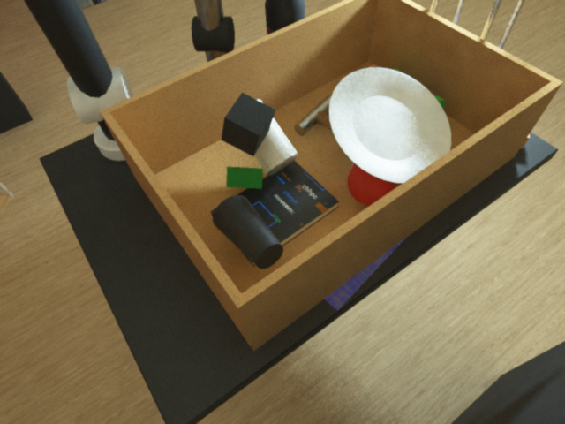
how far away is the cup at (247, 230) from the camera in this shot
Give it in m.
0.579 m
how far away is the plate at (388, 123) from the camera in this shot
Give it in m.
0.675 m
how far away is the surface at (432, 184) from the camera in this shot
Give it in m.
0.553 m
